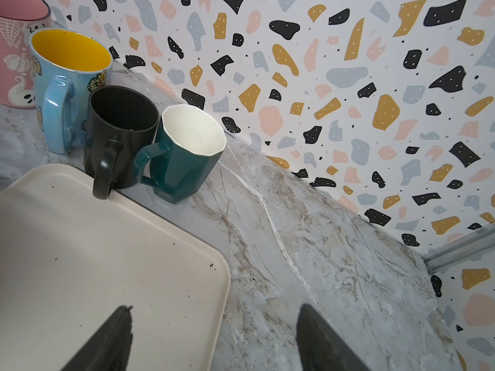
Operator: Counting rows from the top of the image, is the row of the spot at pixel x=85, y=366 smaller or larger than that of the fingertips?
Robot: Larger
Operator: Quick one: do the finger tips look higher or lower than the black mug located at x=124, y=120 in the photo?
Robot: Lower
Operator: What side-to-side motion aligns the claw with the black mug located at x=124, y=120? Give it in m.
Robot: 0.12 m left
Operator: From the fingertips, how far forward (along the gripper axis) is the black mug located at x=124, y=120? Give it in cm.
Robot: Approximately 27 cm
